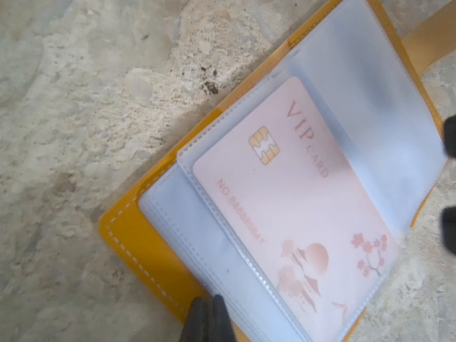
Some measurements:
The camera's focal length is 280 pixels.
The card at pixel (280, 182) sits 10.7 cm from the camera.
The horizontal offset in the image from the tool tip to the card is 3.0 cm right.
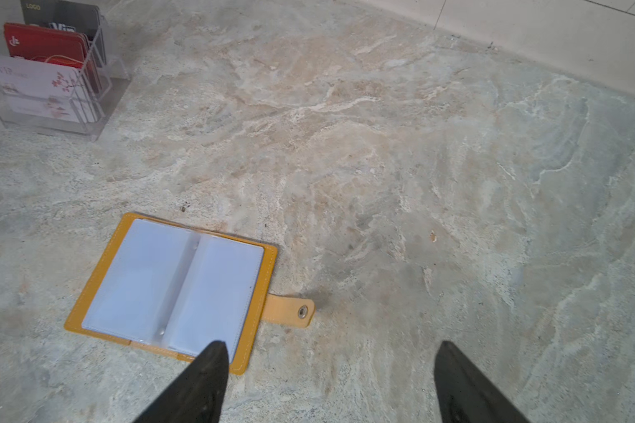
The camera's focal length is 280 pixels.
The white VIP card at pixel (51, 82) sits 30.1 cm from the camera.
The horizontal offset in the image from the tool tip to the dark card at pixel (59, 14) is 28.8 cm left.
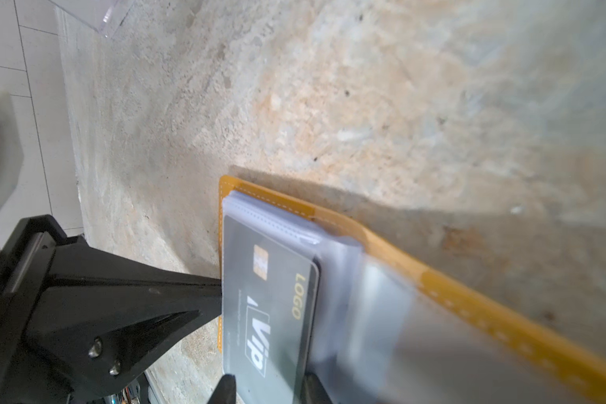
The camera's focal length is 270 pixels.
The dark grey credit card sits 9.7 cm from the camera.
The horizontal offset in the image from the tool tip to the dark grey credit card is 0.4 cm right.
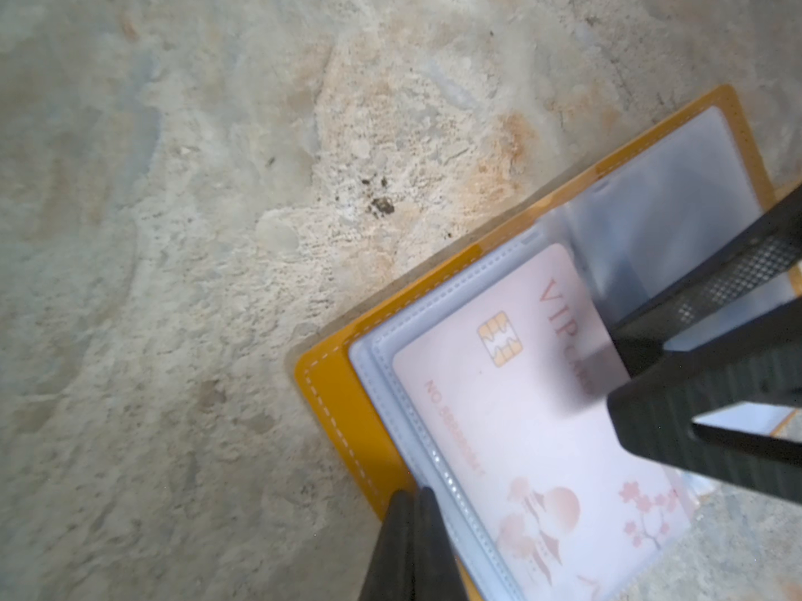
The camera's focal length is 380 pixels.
The card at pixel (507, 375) sits 9.9 cm from the camera.
The horizontal offset in the image from the tool tip to the card is 2.6 cm right.
